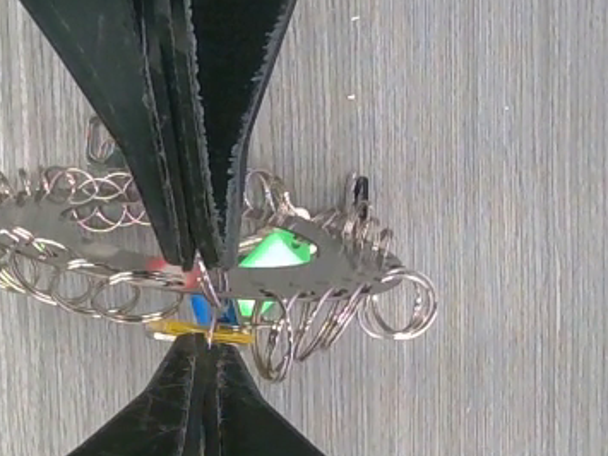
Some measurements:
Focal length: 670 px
> How far into the scene is the spot at (370, 371), counting from the camera?
The estimated depth of the spot at (370, 371) from the camera is 12.4 inches.
> Estimate depth: the spot at (470, 76).
The range from the camera to the spot at (470, 76) is 12.9 inches.
> Quick one: depth of the spot at (55, 448)?
Measured from the camera, the spot at (55, 448) is 10.6 inches away.
> If I'm looking through this camera, how far away is the spot at (591, 2)?
The spot at (591, 2) sits 13.7 inches from the camera.
